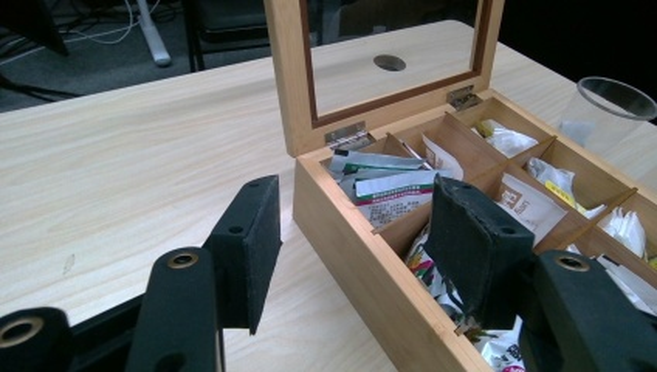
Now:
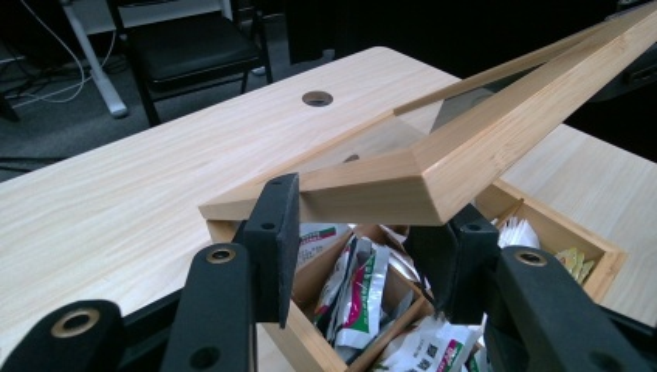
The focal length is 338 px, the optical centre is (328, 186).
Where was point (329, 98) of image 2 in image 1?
[401, 64]
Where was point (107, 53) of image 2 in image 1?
[157, 1]
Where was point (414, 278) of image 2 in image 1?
hidden
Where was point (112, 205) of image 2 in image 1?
[181, 136]
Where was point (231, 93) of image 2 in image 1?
hidden
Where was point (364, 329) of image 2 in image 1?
hidden
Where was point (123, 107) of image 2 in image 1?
[166, 57]
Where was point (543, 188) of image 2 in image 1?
hidden
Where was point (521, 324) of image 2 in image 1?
on the gripper
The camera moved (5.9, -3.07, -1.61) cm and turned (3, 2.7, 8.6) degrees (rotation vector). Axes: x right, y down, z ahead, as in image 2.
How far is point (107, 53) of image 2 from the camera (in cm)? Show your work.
Same point in image 1: (157, 1)
Lens distortion: small
Without the rotation = (157, 1) rotated by (-3, -2.7, -8.6) degrees = (116, 47)
Disparity in x = 116 - 107 = 9 px, too small to triangulate
Depth by eye: about 180.9 cm
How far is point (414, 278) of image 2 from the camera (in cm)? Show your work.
Same point in image 1: hidden, so can't triangulate
Depth by eye: about 24.2 cm
